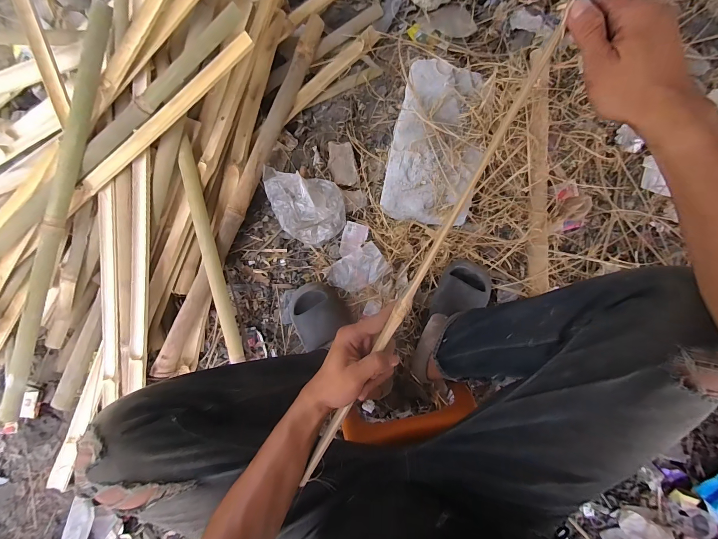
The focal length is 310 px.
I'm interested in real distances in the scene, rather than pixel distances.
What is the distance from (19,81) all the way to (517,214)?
133.1cm

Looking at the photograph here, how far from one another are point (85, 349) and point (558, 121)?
47.34 inches

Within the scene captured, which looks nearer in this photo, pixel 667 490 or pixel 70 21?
pixel 667 490

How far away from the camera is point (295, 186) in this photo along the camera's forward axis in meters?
0.735

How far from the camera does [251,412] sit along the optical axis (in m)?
0.460

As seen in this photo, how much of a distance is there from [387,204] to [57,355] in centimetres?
88.4

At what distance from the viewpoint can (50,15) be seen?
814 mm

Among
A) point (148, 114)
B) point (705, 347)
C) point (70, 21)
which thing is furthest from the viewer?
point (70, 21)

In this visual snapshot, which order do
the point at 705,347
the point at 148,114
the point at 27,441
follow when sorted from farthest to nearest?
the point at 27,441
the point at 148,114
the point at 705,347

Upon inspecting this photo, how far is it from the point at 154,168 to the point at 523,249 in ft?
2.715

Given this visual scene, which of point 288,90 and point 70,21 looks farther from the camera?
point 70,21

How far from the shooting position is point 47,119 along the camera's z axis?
30.55 inches

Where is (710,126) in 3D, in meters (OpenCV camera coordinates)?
(0.289, -0.117, 0.258)

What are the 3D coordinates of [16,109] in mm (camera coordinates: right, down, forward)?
(-944, -439, 864)

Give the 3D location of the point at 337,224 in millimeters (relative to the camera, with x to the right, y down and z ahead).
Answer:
(-50, -106, 745)

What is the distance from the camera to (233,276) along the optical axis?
30.58 inches

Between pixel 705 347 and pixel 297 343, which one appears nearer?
pixel 705 347

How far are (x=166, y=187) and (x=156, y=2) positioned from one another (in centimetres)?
34.4

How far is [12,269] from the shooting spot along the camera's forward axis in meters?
0.708

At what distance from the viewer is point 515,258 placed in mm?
745

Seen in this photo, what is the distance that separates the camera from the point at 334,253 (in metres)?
0.761

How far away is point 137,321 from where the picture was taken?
678 millimetres

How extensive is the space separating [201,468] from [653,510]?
0.908 meters
